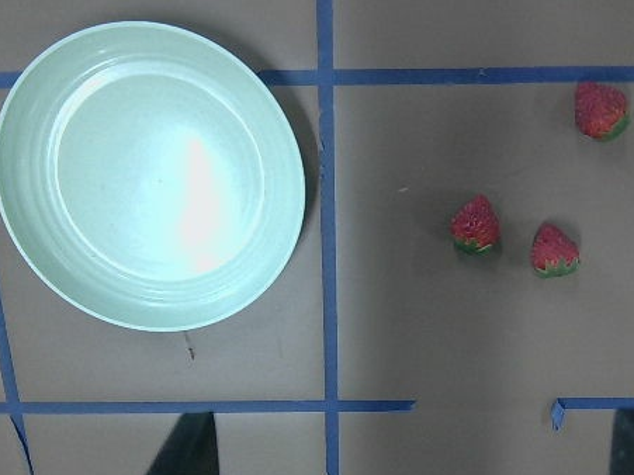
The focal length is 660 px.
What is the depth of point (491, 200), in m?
0.444
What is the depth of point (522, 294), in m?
0.464
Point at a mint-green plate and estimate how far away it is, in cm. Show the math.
Pixel: (146, 159)
Opposite edges: (149, 23), (149, 329)
Span in the image = 329 − 23 = 306 px
Actual span ≈ 19.6 cm
Distance from the camera = focal length × actual span / span in the image = 660 × 19.6 / 306 = 42.3 cm
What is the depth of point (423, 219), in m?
0.447
